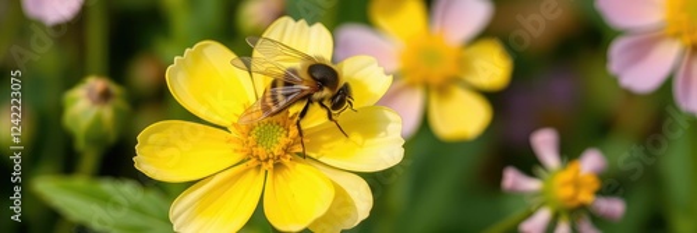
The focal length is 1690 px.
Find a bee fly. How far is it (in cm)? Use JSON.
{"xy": [294, 84], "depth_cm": 17.7}
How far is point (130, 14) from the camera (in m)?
0.271
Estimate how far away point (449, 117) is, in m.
0.233
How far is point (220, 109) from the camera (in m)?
0.175
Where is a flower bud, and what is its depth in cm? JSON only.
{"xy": [95, 113], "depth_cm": 20.5}
